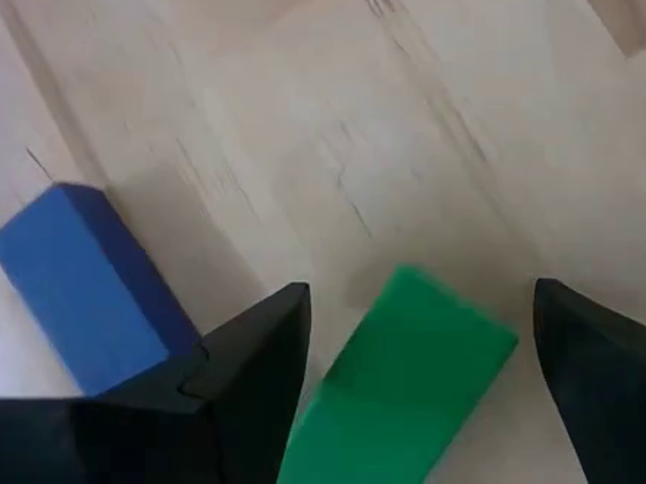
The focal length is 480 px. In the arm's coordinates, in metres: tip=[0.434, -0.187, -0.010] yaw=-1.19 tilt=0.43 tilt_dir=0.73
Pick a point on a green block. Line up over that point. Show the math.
Green block: pixel (398, 379)
Going straight down, the gripper lands at: (427, 307)
Error right in the picture ≈ -0.005 m
Error up in the picture ≈ -0.013 m
Picture right, in the arm's axes = (cos(yaw), sin(yaw)) = (cos(-1.19), sin(-1.19)) = (0.372, -0.928)
Picture up, in the arm's axes = (-sin(yaw), cos(yaw)) = (0.928, 0.372)
Move = error right × picture right + error up × picture up = -0.005 × (0.372, -0.928) + (-0.013) × (0.928, 0.372) = (-0.014, 0.000) m
New position = tip + move = (0.434, -0.187) + (-0.014, 0.000) = (0.420, -0.187) m
Distance to move = √((-0.014)² + 0.000²) = 0.014 m
Lined up before the move (within 0.02 m)? 0.014 < 0.02, so yes
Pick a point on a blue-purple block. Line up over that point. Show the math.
Blue-purple block: pixel (84, 305)
Going straight down, the gripper lands at: (427, 307)
Error right in the picture ≈ -0.075 m
Error up in the picture ≈ 0.001 m
Picture right, in the arm's axes = (cos(yaw), sin(yaw)) = (cos(-1.19), sin(-1.19)) = (0.372, -0.928)
Picture up, in the arm's axes = (-sin(yaw), cos(yaw)) = (0.928, 0.372)
Move = error right × picture right + error up × picture up = -0.075 × (0.372, -0.928) + 0.001 × (0.928, 0.372) = (-0.027, 0.070) m
New position = tip + move = (0.434, -0.187) + (-0.027, 0.070) = (0.407, -0.117) m
Distance to move = √((-0.027)² + 0.070²) = 0.075 m
Lined up before the move (within 0.02 m)? 0.075 ≥ 0.02, so no
